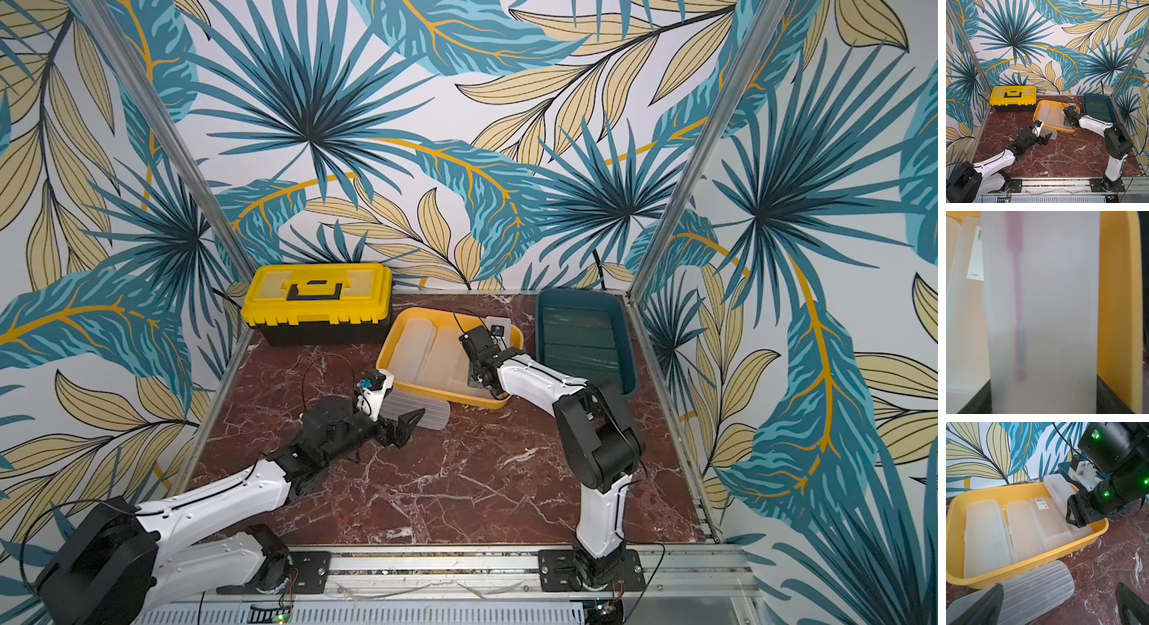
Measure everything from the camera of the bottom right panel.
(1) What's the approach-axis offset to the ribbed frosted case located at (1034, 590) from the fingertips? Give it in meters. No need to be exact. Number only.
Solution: 0.08
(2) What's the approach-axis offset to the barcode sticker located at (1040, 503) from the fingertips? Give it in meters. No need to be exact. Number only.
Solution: 0.30
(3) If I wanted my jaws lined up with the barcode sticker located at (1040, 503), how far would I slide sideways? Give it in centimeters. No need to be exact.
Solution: left by 6
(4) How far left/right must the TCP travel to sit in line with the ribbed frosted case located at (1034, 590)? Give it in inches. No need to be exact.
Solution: left by 2
